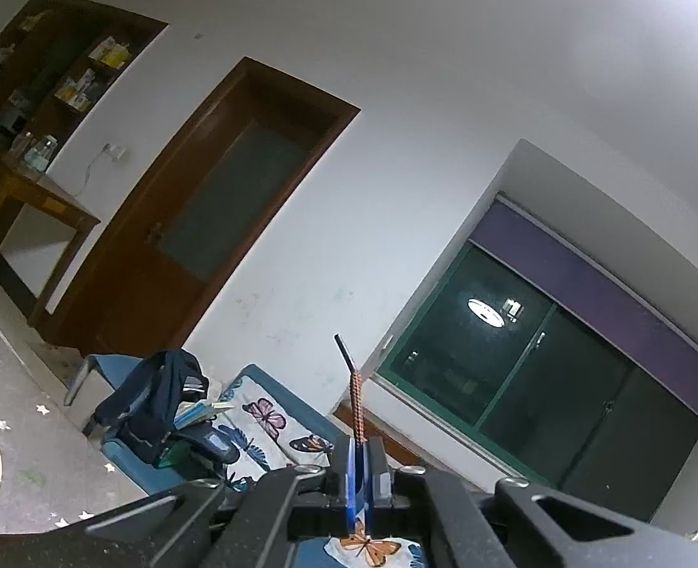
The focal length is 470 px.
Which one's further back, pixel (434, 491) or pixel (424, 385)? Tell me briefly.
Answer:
Pixel (424, 385).
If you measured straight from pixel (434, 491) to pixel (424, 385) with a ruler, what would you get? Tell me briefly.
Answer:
Around 8.6 feet.
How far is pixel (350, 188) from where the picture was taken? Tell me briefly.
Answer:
Approximately 7.4 feet.
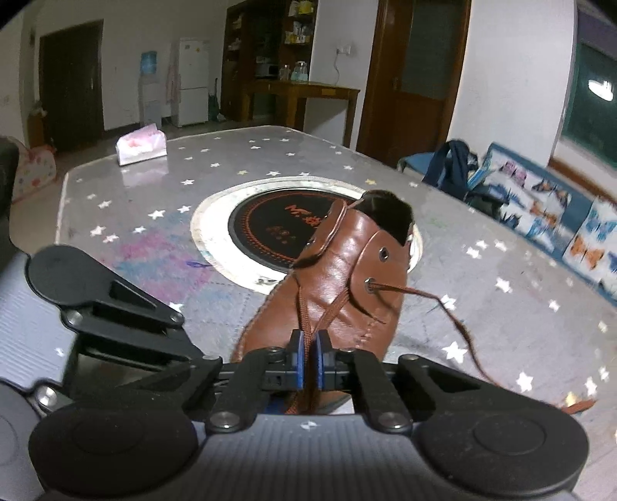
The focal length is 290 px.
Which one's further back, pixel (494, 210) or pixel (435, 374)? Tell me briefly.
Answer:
Pixel (494, 210).
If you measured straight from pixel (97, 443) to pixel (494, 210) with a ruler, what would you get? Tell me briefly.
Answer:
Around 5.4 feet.
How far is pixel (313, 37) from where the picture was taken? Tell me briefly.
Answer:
Approximately 7.5 feet.
